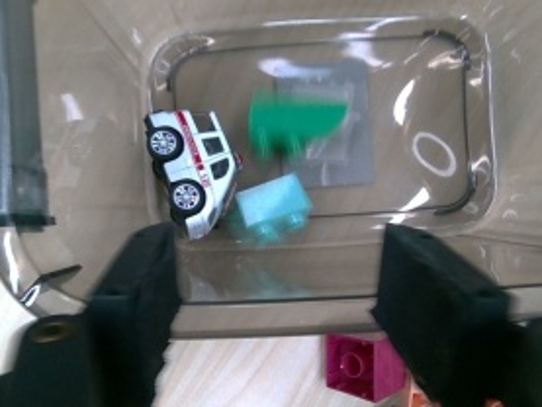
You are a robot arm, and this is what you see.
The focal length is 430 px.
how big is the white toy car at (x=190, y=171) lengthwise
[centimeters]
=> 5.8 cm
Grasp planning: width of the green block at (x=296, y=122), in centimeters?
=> 4.6 cm
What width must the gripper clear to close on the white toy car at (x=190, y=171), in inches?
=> 1.5 in
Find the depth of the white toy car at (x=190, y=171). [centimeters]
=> 20.3 cm
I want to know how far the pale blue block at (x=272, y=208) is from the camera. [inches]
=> 8.9 in
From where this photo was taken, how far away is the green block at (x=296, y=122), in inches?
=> 9.1 in
